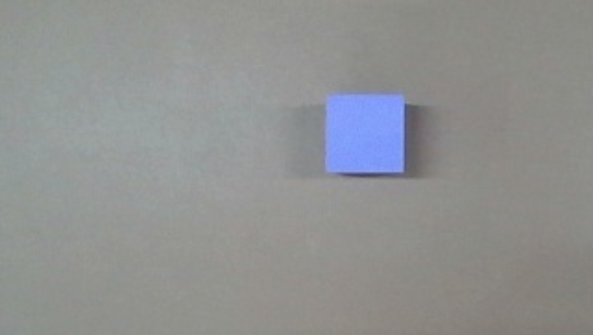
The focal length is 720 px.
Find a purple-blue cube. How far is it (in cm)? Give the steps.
Position in the image: (364, 123)
Edges: (364, 95), (364, 173)
Apparent size = 173 - 95 = 78 px
True size ≈ 6.0 cm
Depth = focal length * true size / apparent size = 720 * 6.0 / 78 = 55.4 cm
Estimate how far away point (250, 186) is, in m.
0.619
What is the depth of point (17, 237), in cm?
62.1
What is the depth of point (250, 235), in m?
0.620
